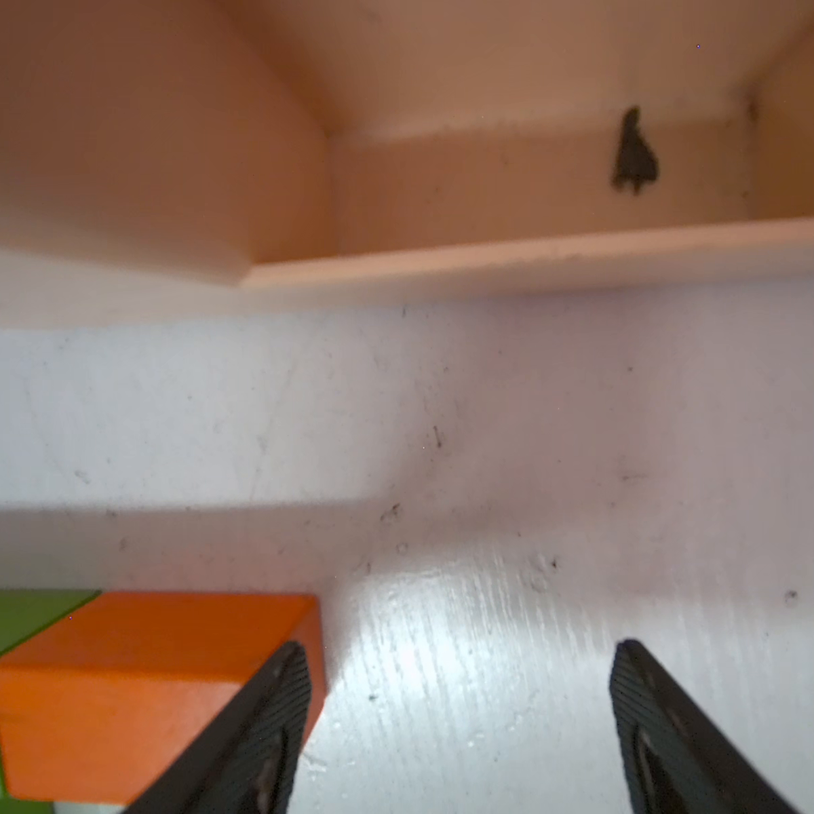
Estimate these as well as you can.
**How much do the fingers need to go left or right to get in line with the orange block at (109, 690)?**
3.0 in left.

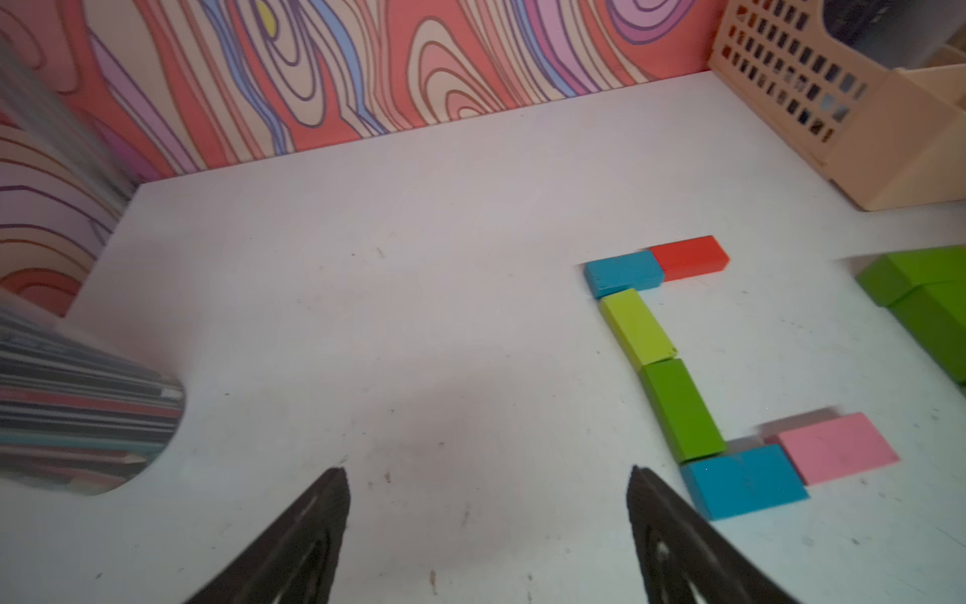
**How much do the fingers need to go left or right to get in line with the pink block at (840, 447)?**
8.5 in right.

